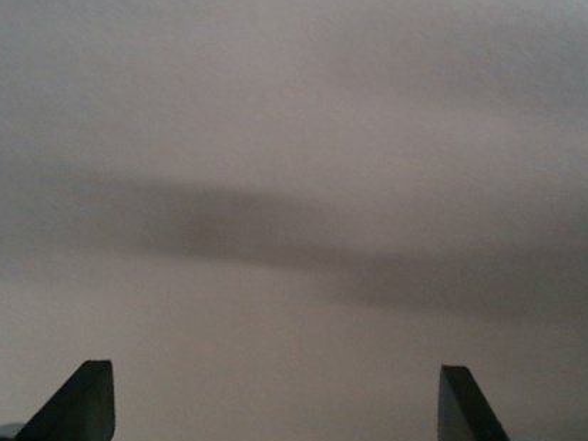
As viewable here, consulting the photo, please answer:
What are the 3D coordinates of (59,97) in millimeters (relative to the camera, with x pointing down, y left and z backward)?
(-49, 93, -219)

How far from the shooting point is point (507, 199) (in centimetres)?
22.5

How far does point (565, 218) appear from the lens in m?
0.23

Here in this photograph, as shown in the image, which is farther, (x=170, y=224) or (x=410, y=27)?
(x=170, y=224)

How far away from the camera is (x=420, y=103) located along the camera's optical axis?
0.688 feet

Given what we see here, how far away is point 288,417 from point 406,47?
190 millimetres

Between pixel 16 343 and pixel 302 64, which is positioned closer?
pixel 302 64

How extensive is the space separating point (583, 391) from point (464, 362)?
2.42 inches

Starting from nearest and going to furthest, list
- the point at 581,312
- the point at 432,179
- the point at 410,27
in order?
the point at 410,27, the point at 432,179, the point at 581,312

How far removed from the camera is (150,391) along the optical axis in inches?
11.18

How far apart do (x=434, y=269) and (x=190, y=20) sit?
0.474ft

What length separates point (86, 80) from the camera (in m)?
0.21

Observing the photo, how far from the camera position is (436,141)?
0.22 m

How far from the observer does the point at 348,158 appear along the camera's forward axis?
0.22 metres

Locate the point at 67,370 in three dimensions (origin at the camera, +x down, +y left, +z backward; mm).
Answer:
(74, 112, -281)

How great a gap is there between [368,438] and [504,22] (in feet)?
0.69

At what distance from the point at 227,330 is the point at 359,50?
14.2 cm

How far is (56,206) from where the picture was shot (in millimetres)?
241

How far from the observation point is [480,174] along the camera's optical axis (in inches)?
8.71

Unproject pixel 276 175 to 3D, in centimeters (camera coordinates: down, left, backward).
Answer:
(-1.9, 0.7, -22.7)

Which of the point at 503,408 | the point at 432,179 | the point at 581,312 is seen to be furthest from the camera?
the point at 503,408

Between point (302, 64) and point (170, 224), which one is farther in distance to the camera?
point (170, 224)

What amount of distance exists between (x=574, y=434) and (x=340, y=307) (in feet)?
0.46
